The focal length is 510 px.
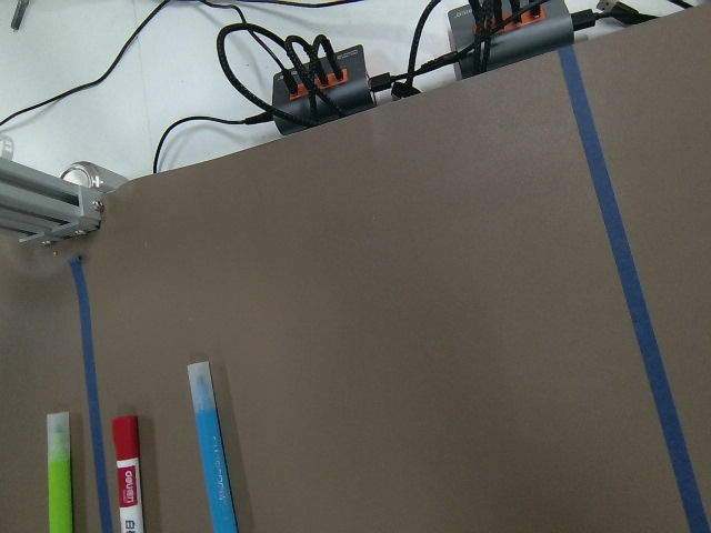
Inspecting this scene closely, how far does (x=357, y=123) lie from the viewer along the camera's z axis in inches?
14.92

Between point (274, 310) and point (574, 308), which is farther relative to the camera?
point (274, 310)

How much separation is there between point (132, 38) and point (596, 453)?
24.01 inches

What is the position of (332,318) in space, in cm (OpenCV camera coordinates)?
(-1.6, 3.8, 36.4)

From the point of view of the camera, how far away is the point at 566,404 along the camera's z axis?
1.038 ft

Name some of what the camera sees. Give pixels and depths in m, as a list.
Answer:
- blue pen [214, 450]: 0.365 m

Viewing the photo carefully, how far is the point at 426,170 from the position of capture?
360 mm

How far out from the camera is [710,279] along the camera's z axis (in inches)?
11.98

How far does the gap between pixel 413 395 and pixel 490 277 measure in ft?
0.309

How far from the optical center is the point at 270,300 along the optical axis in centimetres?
37.9

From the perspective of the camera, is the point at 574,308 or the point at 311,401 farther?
the point at 311,401

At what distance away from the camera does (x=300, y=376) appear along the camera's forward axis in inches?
14.36

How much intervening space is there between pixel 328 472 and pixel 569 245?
0.220 meters

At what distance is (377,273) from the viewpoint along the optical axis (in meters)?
0.360

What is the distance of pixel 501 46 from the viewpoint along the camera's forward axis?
0.433m

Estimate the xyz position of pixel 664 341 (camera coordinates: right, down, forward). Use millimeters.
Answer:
(185, 46, 306)

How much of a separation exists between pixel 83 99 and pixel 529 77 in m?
0.499

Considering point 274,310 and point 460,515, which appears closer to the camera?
point 460,515
